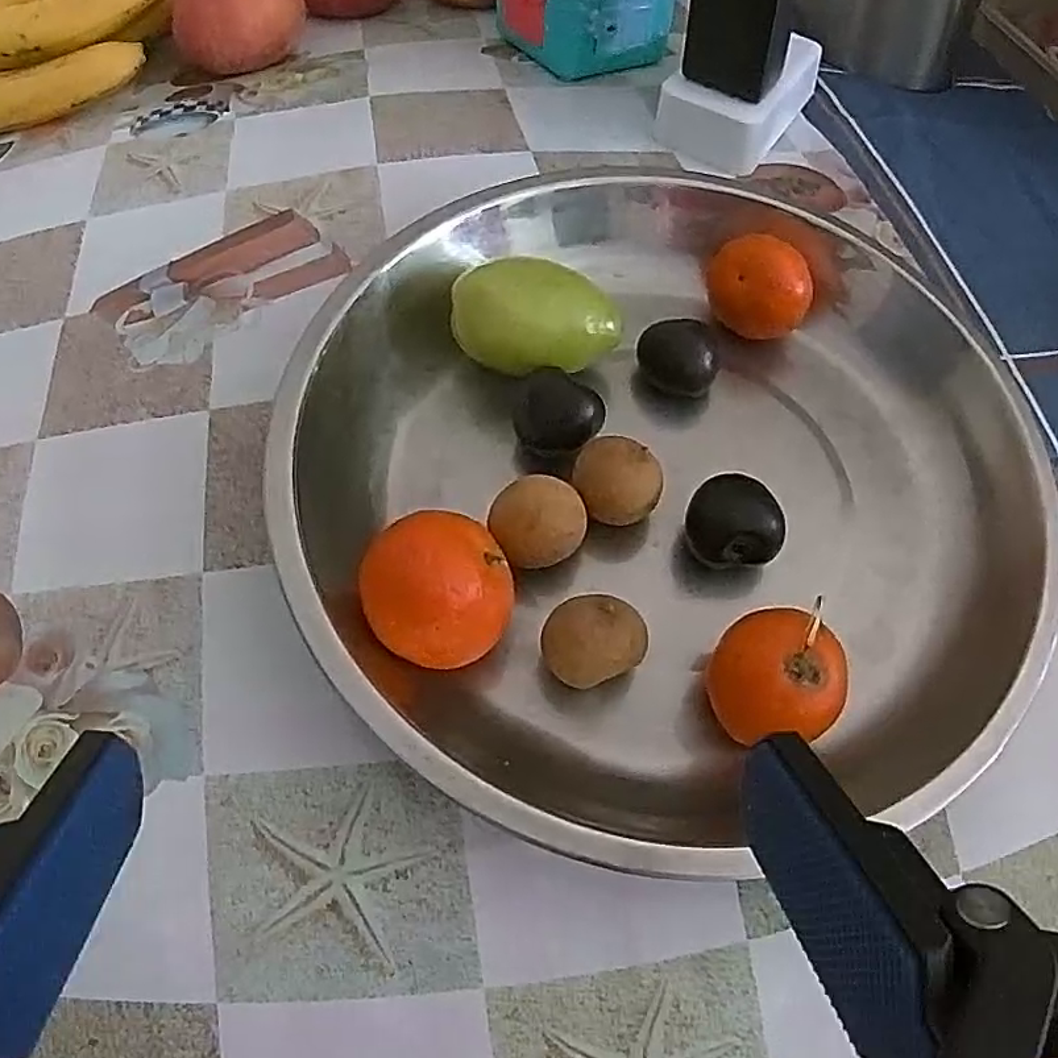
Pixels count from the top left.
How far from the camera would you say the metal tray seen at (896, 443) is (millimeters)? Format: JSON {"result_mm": 239}
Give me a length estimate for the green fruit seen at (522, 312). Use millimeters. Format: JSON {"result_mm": 52}
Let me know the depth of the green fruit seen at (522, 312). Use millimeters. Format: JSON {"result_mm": 236}
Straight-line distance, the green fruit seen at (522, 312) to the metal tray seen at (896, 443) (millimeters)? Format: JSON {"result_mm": 134}
